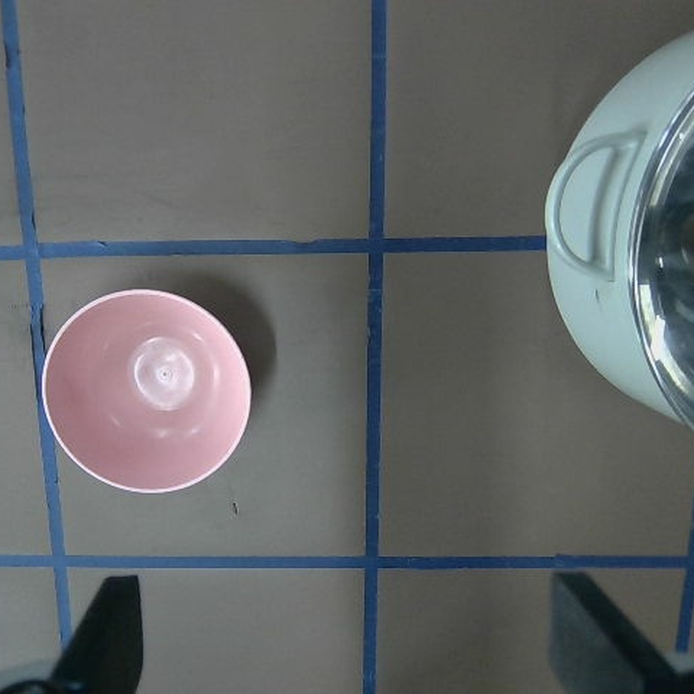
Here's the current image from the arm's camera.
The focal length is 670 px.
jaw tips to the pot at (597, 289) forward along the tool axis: 226 millimeters
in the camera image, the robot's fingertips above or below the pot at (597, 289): below
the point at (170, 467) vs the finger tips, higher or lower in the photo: higher
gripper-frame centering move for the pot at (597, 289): 163 millimeters right, 68 millimeters up
